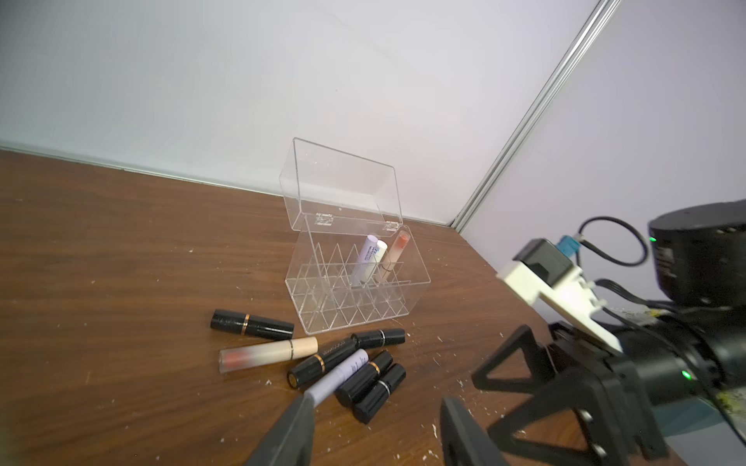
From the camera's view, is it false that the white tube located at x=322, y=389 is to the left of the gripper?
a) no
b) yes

a

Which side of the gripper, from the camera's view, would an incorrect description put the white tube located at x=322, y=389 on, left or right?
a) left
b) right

b

